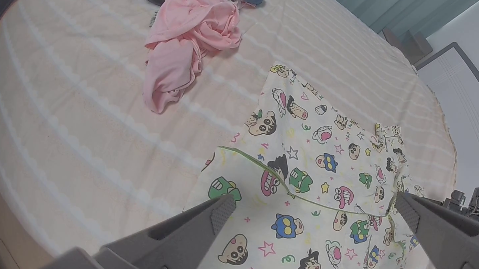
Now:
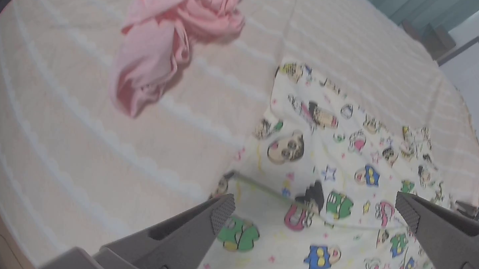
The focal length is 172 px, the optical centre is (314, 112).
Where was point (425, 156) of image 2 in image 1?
[395, 150]
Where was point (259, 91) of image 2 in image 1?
[253, 94]
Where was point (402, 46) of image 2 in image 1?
[379, 53]
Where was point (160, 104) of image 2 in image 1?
[180, 103]
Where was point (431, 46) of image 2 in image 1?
[410, 52]
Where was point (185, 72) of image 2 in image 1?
[198, 79]
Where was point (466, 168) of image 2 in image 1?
[437, 162]
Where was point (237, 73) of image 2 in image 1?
[236, 80]
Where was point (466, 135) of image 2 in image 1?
[437, 132]
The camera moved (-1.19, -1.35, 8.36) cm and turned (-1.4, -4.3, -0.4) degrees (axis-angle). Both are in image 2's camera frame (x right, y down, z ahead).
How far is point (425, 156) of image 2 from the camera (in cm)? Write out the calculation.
In image 1: (395, 150)
Lens distortion: too large to triangulate
Depth by eye ≈ 44.5 cm
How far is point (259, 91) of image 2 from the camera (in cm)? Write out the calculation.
In image 1: (253, 94)
Lens distortion: small
Without the rotation = (253, 94) rotated by (1.4, 4.3, 0.4) degrees = (267, 90)
Parallax in x = 267 - 259 = 8 px, too small to triangulate
Depth by eye ≈ 25.5 cm
